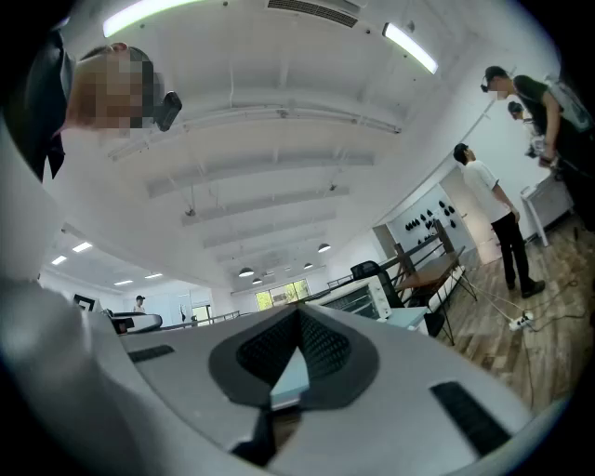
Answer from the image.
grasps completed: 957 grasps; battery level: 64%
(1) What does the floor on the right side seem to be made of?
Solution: Wood planks
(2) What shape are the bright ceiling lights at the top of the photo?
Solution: They are long, straight strips.
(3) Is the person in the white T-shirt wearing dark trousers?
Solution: Yes, that person is wearing dark trousers.
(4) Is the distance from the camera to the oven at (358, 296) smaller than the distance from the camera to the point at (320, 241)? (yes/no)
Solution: Yes.
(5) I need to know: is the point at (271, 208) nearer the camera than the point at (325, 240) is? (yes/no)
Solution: Yes.
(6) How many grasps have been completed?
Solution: 957 grasps have been completed.
